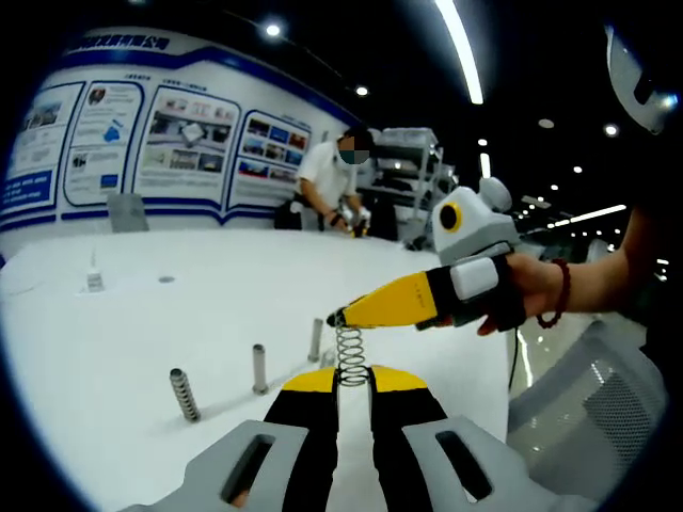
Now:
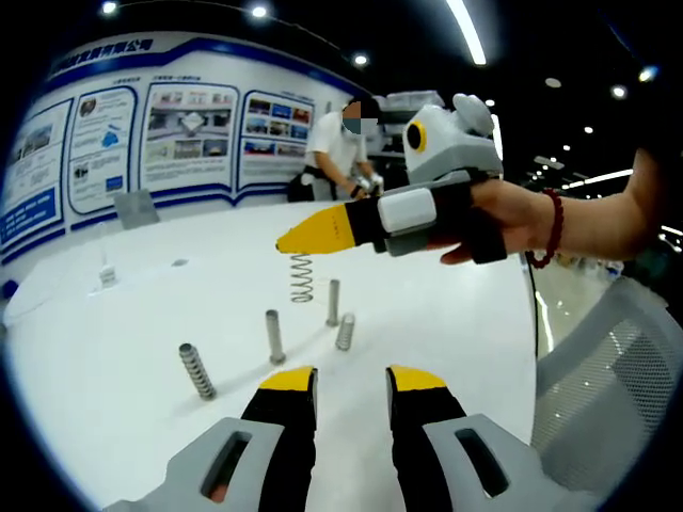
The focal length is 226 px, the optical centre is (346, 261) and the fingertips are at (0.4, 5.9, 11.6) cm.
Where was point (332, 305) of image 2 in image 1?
[314, 342]
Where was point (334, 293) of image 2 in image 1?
[317, 331]
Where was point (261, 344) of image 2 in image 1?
[246, 374]
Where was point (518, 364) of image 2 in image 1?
[493, 392]
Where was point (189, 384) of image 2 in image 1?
[175, 406]
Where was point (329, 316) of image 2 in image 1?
[311, 351]
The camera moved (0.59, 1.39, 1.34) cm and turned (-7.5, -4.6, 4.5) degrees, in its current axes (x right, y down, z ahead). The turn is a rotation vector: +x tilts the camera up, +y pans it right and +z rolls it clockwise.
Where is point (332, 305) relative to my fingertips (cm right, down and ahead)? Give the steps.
Same point in image 1: (314, 342)
Lens distortion: small
Without the rotation = (314, 342) rotated by (7.5, 4.6, -4.5) degrees = (338, 311)
Disparity in x = 338 - 332 = 6 px, too small to triangulate
Depth by eye: about 26.1 cm
Right of the camera = (x - centre x) * depth / focal length = (332 - 346) * 26.1 / 226 = -1.6 cm
Down from the camera = (y - centre y) * depth / focal length = (305 - 261) * 26.1 / 226 = 5.1 cm
From the fingertips = (right, down, depth) - fingertips = (-1.6, 5.1, 26.1) - (0.4, 5.9, 11.6) = (-2.0, -0.8, 14.5) cm
Between the fingers? no
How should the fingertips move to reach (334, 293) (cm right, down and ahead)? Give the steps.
Same point in image 1: (317, 331)
Lens distortion: small
Without the rotation = (317, 331) rotated by (7.5, 4.6, -4.5) degrees = (340, 301)
Disparity in y = 301 - 293 = 8 px, too small to triangulate
Depth by eye: about 25.4 cm
Right of the camera = (x - centre x) * depth / focal length = (334 - 346) * 25.4 / 226 = -1.3 cm
Down from the camera = (y - centre y) * depth / focal length = (293 - 261) * 25.4 / 226 = 3.6 cm
From the fingertips = (right, down, depth) - fingertips = (-1.3, 3.6, 25.4) - (0.4, 5.9, 11.6) = (-1.7, -2.3, 13.8) cm
Between the fingers? no
